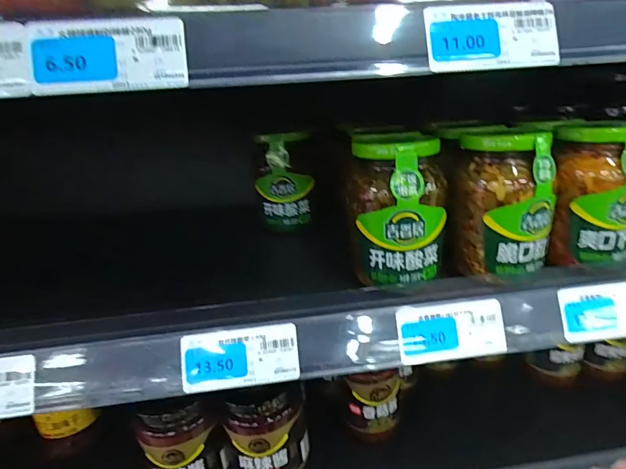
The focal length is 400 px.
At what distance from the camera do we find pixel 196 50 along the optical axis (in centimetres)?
23.1

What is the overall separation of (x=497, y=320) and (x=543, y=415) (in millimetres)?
303

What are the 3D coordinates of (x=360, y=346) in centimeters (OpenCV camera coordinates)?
(3.5, 8.1, 28.6)

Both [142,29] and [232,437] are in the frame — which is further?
[232,437]

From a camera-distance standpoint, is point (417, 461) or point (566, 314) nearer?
point (566, 314)

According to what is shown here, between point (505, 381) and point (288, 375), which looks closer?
point (288, 375)

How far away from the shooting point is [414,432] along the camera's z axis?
48.4cm

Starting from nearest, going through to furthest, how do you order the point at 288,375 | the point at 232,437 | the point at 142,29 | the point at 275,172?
the point at 142,29 → the point at 288,375 → the point at 232,437 → the point at 275,172

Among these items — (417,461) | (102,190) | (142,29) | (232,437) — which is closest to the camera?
(142,29)

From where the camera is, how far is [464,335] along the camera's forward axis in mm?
287

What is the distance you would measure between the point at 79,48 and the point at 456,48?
0.672 ft

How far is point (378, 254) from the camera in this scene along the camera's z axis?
29.4 cm

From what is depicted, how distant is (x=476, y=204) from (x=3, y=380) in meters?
0.34

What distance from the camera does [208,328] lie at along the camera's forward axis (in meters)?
0.29

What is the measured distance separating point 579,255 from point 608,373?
0.25 meters

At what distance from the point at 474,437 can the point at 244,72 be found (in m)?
0.50

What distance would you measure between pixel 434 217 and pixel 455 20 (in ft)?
0.41

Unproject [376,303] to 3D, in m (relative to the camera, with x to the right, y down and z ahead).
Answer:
(0.048, 0.051, 0.294)

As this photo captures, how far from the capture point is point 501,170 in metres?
0.27

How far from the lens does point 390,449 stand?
0.47m

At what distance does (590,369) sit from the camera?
45.0cm

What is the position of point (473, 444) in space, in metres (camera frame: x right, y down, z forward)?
(0.208, 0.270, 0.497)

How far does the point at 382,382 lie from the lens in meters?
0.39
